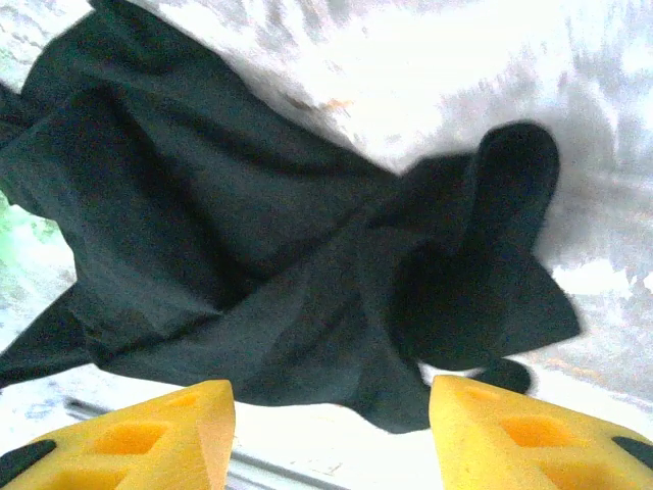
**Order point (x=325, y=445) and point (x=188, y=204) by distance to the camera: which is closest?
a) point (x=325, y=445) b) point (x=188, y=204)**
b

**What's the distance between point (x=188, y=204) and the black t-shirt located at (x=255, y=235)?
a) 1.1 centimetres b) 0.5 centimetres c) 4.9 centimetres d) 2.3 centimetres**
c

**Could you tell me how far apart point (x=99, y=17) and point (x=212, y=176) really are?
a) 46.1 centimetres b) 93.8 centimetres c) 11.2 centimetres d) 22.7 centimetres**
c

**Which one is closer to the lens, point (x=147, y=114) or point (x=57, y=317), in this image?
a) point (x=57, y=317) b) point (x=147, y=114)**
b

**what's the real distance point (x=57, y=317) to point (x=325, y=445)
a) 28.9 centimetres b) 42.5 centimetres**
a

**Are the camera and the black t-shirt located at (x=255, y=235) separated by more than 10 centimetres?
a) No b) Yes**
b

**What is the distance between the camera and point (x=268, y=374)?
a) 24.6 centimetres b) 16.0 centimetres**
a

